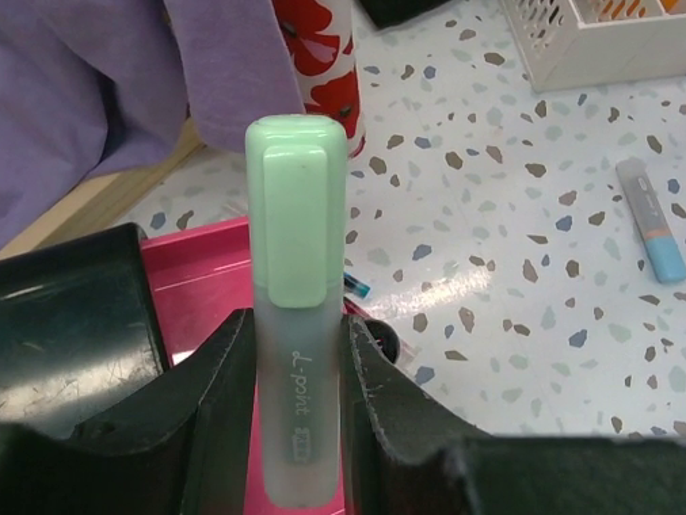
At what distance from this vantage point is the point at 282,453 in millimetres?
151

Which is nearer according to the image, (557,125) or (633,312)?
(633,312)

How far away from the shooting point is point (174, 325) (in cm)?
28.4

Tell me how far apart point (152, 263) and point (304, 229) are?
0.179 metres

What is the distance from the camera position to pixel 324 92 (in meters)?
0.304

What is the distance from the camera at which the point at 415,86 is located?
50.9 centimetres

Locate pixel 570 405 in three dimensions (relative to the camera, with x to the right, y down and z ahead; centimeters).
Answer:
(17.9, 11.7, 42.4)

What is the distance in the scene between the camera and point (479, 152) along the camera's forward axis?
492 millimetres

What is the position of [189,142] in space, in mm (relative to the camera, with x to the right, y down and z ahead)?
(-130, -97, 440)

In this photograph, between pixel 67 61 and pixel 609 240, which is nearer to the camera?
pixel 67 61

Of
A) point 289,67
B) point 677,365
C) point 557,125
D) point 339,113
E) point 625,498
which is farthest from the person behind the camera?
point 557,125

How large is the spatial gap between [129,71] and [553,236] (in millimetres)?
366

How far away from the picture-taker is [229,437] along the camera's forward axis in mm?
95

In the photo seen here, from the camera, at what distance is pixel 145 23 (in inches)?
10.07

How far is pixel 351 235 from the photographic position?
1.484 ft

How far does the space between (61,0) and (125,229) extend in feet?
0.383

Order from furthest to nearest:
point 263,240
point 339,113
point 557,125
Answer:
point 557,125, point 339,113, point 263,240

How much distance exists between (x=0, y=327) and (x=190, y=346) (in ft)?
0.297

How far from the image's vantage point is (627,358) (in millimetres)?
441

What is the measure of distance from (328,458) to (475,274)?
1.058ft

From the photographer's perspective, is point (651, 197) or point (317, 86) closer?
point (317, 86)

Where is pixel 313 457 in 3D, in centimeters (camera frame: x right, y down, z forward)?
(-0.8, 5.7, 15.2)

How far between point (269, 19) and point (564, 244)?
0.361 meters
